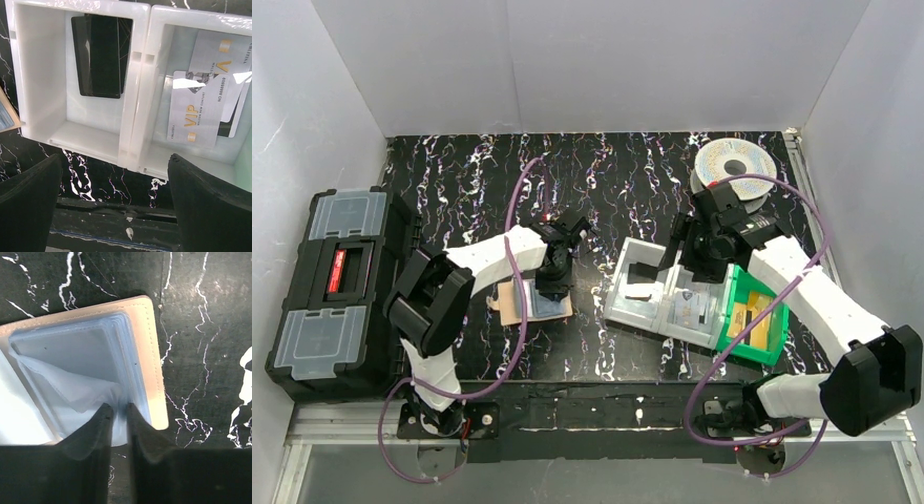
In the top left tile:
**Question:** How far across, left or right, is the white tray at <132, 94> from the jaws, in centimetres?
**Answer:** right: 1.5

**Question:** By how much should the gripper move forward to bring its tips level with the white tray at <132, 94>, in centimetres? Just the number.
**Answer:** 5.6

